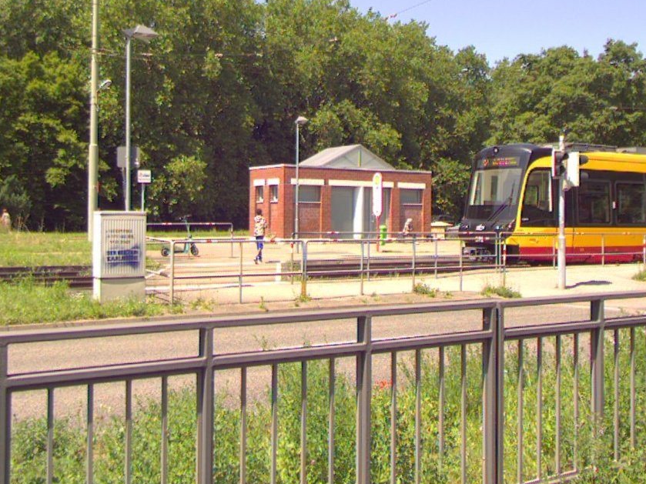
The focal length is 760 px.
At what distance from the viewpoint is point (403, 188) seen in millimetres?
37038

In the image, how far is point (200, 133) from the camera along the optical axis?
63490 mm

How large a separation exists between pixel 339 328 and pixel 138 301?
10.2ft

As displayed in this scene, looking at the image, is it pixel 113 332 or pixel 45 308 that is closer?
pixel 113 332

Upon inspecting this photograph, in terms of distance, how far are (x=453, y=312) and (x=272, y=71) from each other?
5657 cm

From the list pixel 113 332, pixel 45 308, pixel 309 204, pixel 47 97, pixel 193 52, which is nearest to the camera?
pixel 113 332

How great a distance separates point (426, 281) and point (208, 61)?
4312 centimetres

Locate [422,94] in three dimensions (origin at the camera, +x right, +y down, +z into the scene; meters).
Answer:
(9.37, -13.63, 72.86)

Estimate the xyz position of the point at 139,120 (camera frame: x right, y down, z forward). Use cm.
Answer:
(-1312, -836, 5297)

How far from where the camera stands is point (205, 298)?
12.1m

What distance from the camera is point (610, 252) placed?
2275 cm

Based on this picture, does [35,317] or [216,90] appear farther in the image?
[216,90]

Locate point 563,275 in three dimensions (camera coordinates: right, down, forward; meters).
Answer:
(5.63, 0.74, 18.43)

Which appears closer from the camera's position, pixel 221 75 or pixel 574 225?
pixel 574 225

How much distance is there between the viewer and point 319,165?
33.8 meters

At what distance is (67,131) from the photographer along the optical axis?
48265mm

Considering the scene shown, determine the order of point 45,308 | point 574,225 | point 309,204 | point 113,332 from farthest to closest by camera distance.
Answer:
1. point 309,204
2. point 574,225
3. point 45,308
4. point 113,332

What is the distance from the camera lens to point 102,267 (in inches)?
446

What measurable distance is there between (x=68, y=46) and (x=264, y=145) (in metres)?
20.4

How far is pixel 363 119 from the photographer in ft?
224

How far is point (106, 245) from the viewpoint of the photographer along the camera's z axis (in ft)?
37.3

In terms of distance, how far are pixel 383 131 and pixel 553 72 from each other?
1549 cm

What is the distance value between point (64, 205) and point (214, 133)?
519 inches
